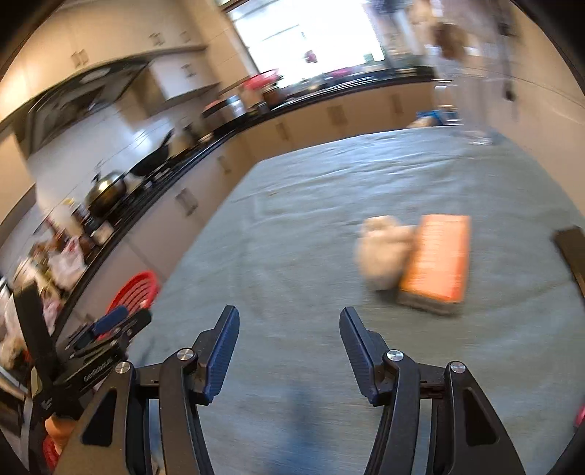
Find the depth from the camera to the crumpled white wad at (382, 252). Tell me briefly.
Approximately 6.4 inches.
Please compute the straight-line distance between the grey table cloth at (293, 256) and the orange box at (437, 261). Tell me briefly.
About 6.8 inches, straight-line.
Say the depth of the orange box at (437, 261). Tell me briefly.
6.3 inches from the camera.
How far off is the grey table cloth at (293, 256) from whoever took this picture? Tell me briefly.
Its depth is about 11.1 inches.
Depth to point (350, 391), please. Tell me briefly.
Looks like 5.6 inches.
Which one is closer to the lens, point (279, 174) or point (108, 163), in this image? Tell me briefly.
That's point (279, 174).
